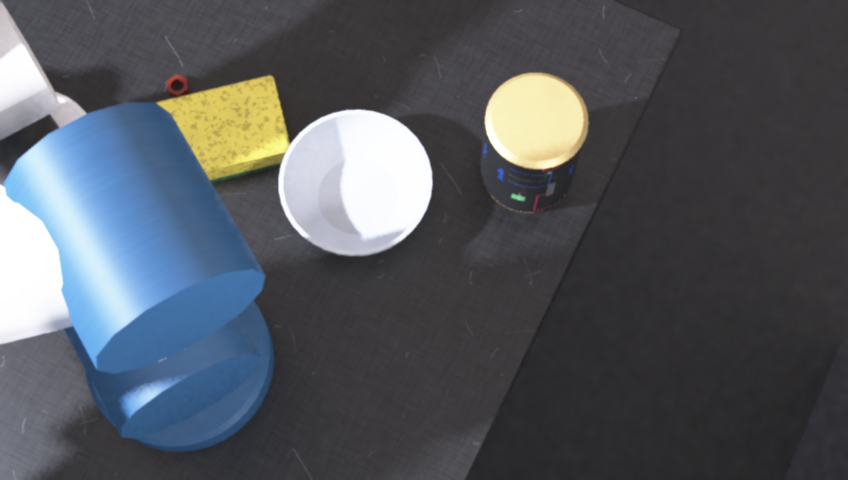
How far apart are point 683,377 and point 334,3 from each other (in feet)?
2.44

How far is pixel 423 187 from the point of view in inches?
41.13

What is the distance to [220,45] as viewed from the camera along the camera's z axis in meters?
1.11

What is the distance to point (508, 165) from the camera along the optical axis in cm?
97.6

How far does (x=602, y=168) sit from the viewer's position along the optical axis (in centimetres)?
107.7

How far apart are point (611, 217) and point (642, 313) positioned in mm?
128

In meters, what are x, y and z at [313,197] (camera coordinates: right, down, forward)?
(-0.087, -0.033, 1.064)

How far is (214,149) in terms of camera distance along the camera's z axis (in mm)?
1050

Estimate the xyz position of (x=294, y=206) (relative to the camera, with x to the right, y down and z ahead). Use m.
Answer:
(-0.100, -0.026, 1.045)

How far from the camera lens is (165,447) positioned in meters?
0.99

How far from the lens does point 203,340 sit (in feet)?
2.84

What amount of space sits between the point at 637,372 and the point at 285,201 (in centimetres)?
73.8

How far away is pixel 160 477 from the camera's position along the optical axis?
39.69 inches

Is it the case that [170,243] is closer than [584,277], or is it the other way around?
[170,243]

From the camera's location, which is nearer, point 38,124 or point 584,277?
point 38,124

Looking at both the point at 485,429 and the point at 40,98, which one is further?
the point at 485,429

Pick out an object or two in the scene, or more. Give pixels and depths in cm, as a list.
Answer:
- sponge (233, 127): 105.5 cm
- nut (175, 81): 109.5 cm

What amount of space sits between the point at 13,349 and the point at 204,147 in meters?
0.21
